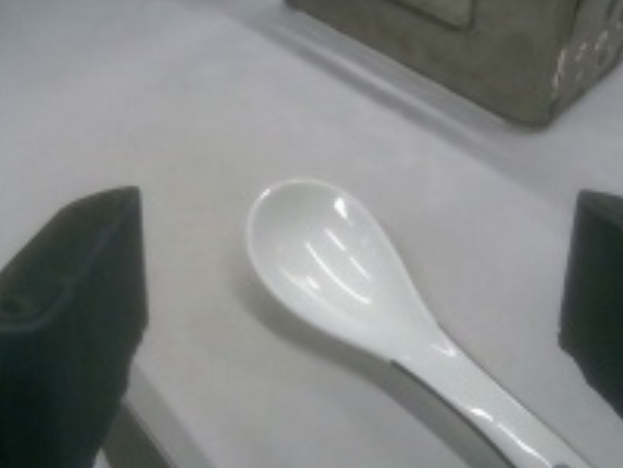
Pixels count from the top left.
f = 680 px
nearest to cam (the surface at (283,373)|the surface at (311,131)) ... the surface at (283,373)
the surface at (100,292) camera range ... 3.2 in
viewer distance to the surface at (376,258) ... 8.4 in
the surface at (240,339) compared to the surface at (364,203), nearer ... the surface at (240,339)
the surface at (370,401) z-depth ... 7.7 in
